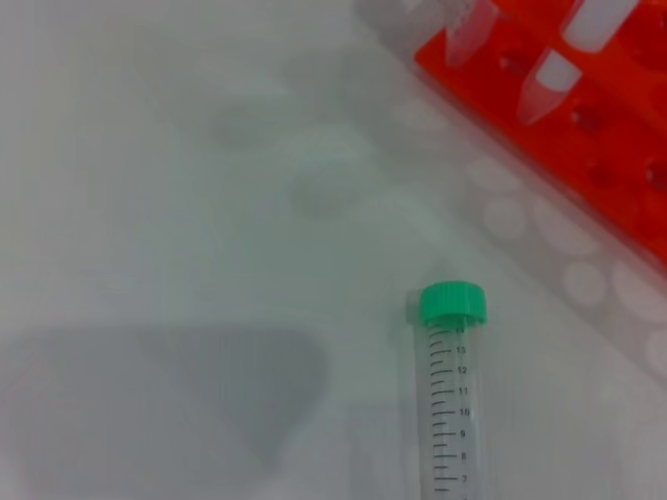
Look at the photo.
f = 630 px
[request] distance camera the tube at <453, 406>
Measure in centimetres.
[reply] 19.4 centimetres
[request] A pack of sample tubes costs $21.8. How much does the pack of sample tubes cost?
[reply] The pack of sample tubes costs $21.8.
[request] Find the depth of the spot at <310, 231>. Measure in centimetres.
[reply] 22.4 centimetres
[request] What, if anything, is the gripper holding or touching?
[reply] Nothing visible
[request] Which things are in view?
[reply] A capped tube, a red rack, tubes in the rack
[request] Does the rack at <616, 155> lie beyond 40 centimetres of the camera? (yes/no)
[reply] no
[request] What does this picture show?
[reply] A clear graduated tube with a green cap lies on a pale surface near a red rack holding other tubes.
